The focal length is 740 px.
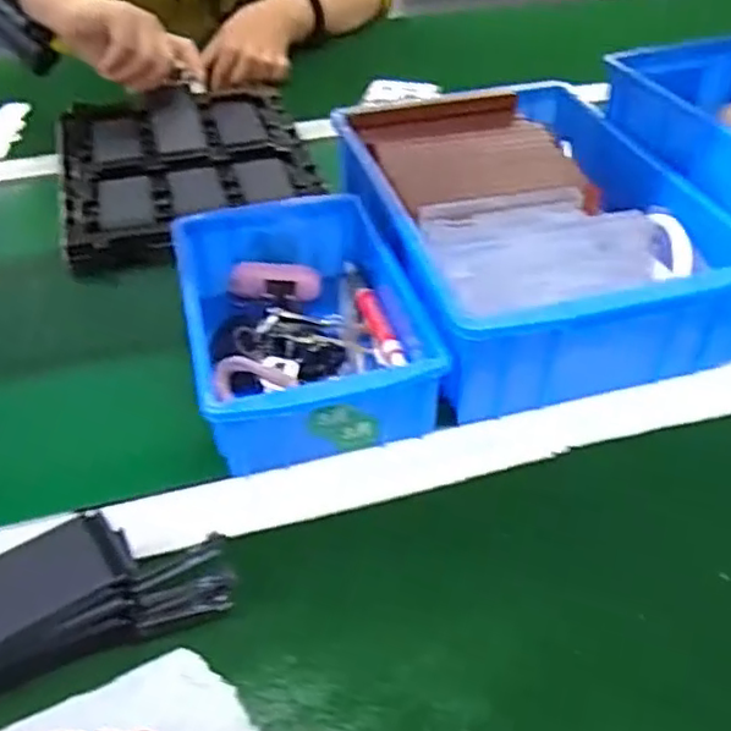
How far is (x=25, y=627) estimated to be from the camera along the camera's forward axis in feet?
1.023

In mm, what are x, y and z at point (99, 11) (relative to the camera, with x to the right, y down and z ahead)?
(-228, -302, 660)

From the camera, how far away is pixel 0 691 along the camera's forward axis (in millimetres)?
328

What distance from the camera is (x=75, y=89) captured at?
773mm

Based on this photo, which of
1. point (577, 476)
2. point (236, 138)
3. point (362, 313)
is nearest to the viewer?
point (577, 476)

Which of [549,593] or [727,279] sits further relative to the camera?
[727,279]

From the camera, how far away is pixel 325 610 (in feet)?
1.179

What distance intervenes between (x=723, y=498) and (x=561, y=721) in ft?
0.535

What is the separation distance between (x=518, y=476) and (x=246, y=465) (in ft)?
0.506

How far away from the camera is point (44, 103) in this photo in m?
0.757

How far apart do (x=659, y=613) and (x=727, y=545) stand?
2.36 inches

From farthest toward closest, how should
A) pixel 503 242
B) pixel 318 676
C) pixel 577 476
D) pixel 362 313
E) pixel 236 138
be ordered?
pixel 236 138
pixel 362 313
pixel 503 242
pixel 577 476
pixel 318 676

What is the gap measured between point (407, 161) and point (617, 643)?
1.187 feet

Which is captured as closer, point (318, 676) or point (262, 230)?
point (318, 676)

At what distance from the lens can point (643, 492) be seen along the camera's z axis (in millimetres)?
401

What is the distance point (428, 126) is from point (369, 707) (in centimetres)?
42.7

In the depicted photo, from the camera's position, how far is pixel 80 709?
0.327m

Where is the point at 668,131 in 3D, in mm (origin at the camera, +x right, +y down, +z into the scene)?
(207, -159, 512)

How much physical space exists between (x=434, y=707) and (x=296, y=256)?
1.073 feet

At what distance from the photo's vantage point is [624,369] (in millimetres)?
450

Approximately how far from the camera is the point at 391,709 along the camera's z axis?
12.53 inches

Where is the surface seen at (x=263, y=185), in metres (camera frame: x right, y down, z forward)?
(-0.086, -0.152, 0.643)

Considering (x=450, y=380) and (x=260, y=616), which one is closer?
(x=260, y=616)
